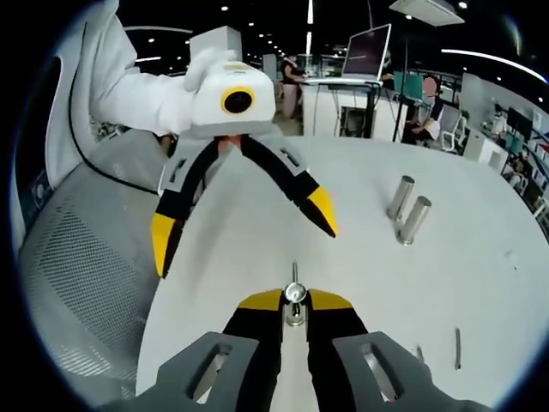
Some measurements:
range offset the spot at (328, 59) behind the spot at (244, 237) (mm) = 2912
deeper object, the spot at (368, 99) vs the spot at (247, 271) = spot at (368, 99)
larger camera distance the spot at (286, 279) or the spot at (424, 160) = spot at (424, 160)
distance from camera to the spot at (372, 317) (mm) = 137
